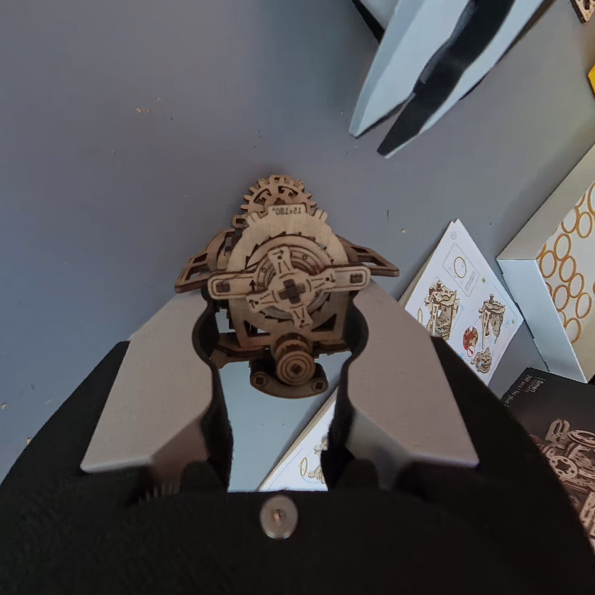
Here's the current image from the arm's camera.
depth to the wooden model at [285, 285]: 10.0 centimetres.
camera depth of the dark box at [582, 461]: 25.8 centimetres.
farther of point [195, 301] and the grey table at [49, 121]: The grey table at [49, 121].
